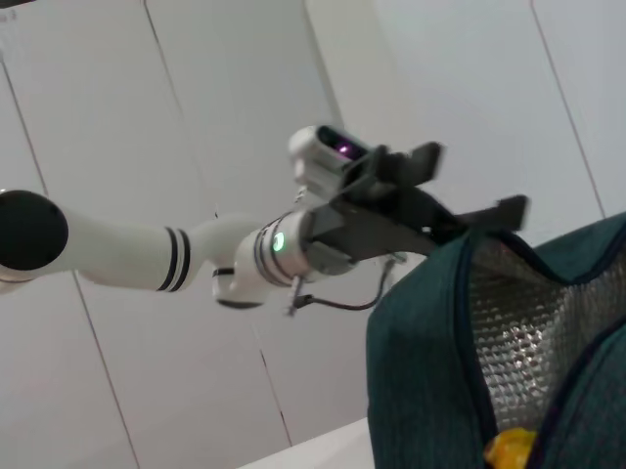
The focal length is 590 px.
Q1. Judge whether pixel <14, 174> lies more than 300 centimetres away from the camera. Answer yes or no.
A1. no

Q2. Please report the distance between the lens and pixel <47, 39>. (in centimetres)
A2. 133.8 centimetres

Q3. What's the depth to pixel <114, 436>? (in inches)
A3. 54.6 inches

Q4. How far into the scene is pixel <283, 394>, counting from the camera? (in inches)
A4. 55.4 inches

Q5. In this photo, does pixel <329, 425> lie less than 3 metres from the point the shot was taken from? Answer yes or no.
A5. yes

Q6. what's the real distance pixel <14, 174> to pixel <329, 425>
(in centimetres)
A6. 92.5 centimetres

